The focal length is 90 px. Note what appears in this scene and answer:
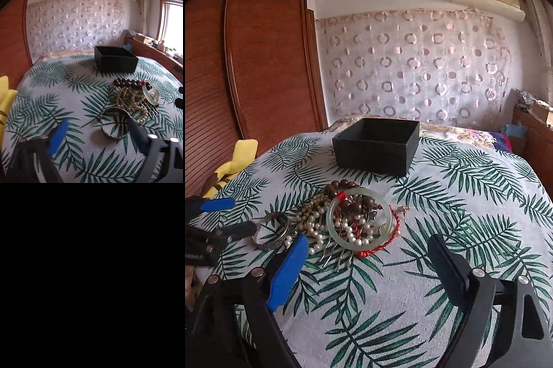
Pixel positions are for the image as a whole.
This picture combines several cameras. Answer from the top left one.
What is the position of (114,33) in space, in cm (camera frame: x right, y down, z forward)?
(52.5, -146.8, 175.3)

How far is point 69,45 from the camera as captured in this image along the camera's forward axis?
181.9 centimetres

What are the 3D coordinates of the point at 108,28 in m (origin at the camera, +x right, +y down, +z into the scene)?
(0.376, -1.539, 1.655)

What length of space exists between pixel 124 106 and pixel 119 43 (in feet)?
7.575

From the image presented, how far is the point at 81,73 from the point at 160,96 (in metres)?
0.247

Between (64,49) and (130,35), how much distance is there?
1659 millimetres

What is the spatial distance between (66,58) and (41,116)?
0.935ft

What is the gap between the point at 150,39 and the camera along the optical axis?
4.171ft

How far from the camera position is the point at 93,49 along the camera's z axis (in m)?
2.012

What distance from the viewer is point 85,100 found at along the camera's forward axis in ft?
0.602

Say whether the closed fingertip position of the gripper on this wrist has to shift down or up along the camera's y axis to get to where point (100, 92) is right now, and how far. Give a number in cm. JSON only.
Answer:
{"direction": "up", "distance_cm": 4.0}

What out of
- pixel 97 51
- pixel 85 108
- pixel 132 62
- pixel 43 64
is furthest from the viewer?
pixel 43 64

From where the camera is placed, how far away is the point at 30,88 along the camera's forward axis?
21.1 centimetres

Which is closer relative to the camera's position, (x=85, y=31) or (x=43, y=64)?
(x=43, y=64)

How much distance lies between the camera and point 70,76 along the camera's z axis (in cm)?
25.0

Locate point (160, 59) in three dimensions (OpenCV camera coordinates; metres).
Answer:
(1.140, -0.564, 1.036)

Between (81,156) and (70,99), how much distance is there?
0.386ft

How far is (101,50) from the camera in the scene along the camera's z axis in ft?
1.066

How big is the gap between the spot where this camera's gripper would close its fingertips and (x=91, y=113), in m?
0.032

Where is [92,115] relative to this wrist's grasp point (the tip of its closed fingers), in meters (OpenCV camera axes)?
(-0.007, 0.003, 0.028)

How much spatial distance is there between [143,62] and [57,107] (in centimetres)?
43.1

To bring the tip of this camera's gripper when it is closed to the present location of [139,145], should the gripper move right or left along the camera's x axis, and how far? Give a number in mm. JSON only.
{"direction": "right", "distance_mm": 35}

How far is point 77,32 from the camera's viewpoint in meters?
1.637

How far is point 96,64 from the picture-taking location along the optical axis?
1.001 feet

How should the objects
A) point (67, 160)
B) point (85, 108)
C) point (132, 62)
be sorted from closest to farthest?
point (67, 160) → point (85, 108) → point (132, 62)

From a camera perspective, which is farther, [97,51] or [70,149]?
[97,51]

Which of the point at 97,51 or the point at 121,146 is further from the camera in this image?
the point at 97,51
